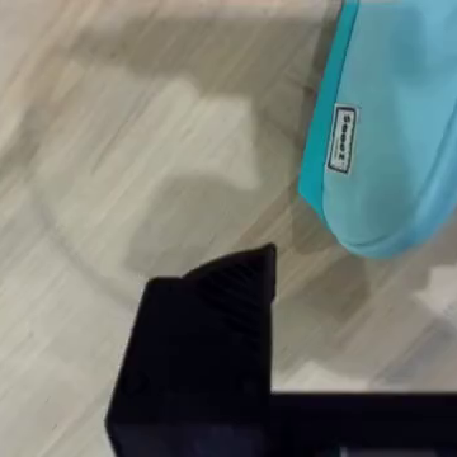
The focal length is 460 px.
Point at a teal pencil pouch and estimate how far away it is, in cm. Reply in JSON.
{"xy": [434, 65], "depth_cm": 19.1}
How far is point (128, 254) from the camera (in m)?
0.283
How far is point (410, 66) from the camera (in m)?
0.199
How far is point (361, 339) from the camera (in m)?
0.314
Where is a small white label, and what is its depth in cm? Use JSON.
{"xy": [347, 113], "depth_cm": 23.2}
